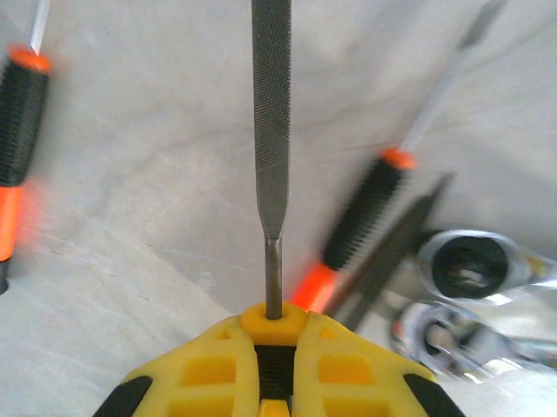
Please estimate how far the orange-and-black screwdriver located at (357, 229) lies from the file located at (271, 104). (Unit: mm)

65 millimeters

Please estimate how far the spot at (16, 193) lies from the spot at (304, 172). (Unit: mm)

107 millimeters

Please estimate how far the spot at (541, 209) lies from the spot at (372, 113). (Unit: mm)

73 millimeters

Please estimate how far the spot at (150, 350) lies from the spot at (335, 193). (Unit: mm)

108 millimeters

please estimate depth for the orange-and-black screwdriver located at (357, 229)
(Unit: mm)

118 millimeters

